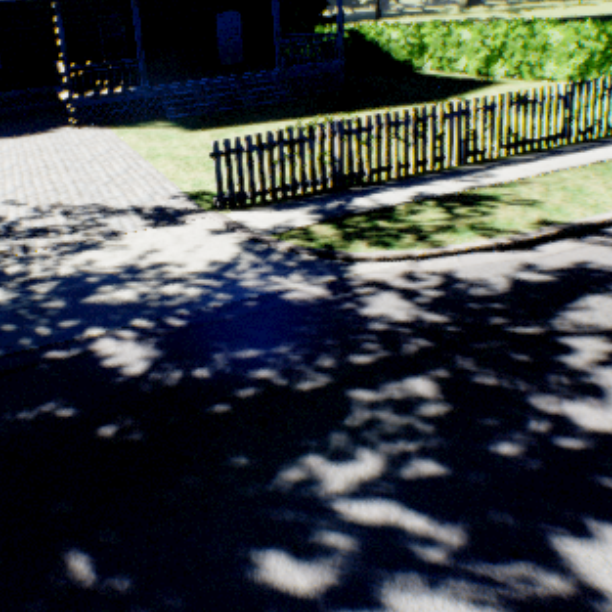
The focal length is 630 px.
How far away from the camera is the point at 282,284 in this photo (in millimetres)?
7923

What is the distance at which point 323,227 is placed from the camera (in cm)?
948

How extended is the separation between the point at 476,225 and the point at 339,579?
619 cm

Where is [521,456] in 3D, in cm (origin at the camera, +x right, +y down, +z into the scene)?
(153, 105, 524)

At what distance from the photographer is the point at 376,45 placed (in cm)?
2846

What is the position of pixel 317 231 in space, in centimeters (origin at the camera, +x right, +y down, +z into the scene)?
(15, -113, 935)

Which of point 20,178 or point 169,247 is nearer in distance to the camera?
point 169,247

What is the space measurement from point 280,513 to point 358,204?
6.57 meters

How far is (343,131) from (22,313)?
636 cm

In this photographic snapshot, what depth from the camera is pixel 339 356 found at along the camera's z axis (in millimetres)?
6462

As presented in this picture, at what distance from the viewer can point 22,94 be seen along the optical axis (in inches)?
874

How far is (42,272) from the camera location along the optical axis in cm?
846

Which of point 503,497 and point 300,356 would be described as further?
point 300,356

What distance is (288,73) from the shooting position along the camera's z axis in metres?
21.8

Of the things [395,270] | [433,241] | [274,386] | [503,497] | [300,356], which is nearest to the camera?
[503,497]

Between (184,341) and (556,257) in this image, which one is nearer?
(184,341)

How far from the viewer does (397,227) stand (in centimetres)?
936

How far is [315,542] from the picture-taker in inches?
177

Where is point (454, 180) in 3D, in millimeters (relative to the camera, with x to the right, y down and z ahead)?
(2555, -2257, 11338)

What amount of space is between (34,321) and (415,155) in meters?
7.67

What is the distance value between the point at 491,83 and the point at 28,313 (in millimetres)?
19085

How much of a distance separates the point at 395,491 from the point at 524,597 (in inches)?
38.9

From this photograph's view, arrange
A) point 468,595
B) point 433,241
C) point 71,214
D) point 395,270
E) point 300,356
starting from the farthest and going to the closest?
point 71,214, point 433,241, point 395,270, point 300,356, point 468,595
